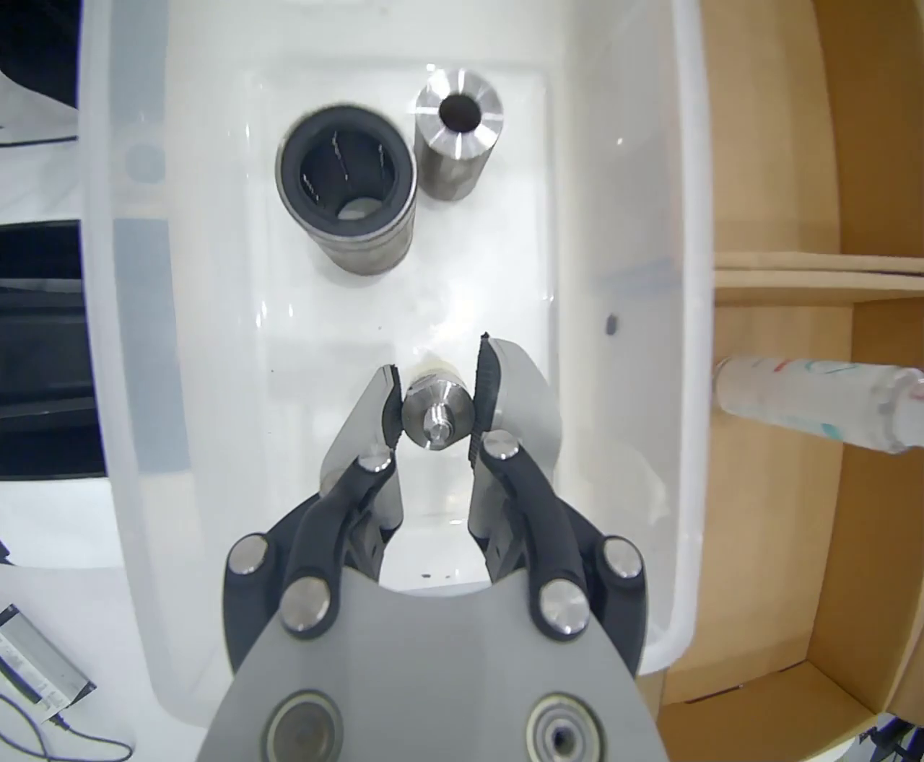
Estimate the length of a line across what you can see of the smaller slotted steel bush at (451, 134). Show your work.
Real span ≈ 3.7 cm
Opposite edges: (414, 134), (500, 134)
Span in the image = 500 − 414 = 86 px
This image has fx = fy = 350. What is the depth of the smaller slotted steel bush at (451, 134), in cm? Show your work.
Distance = focal length × real span / span in the image = 350 × 3.7 / 86 = 15.1 cm
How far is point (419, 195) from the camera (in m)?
0.19
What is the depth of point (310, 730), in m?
0.04
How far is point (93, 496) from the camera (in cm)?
39.2
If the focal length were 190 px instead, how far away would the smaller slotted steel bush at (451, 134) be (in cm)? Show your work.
Distance = focal length × real span / span in the image = 190 × 3.7 / 86 = 8.2 cm
